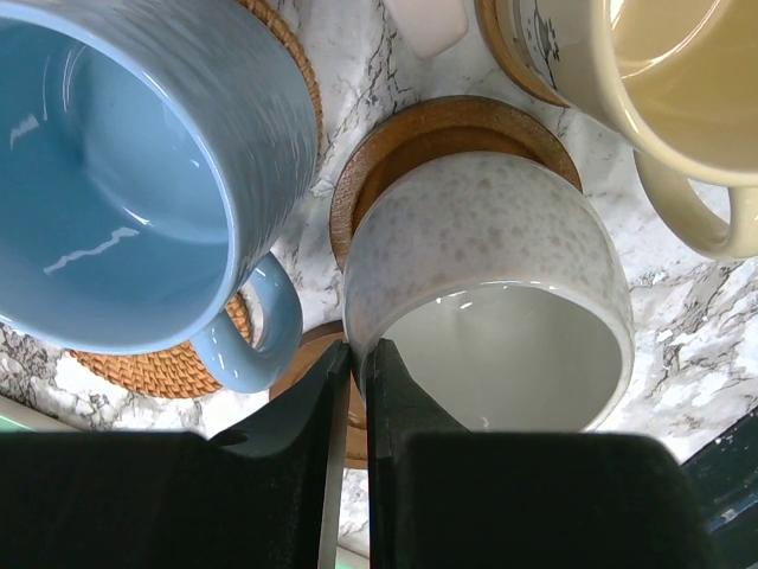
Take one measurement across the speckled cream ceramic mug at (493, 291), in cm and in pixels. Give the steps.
Actual size: about 8.2 cm
Edge pixels: (345, 289), (628, 293)
Size in pixels = sqrt((628 - 345)^2 + (293 - 289)^2) = 283 px
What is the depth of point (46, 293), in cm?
14.0
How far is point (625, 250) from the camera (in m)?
0.216
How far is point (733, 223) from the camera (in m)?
0.114
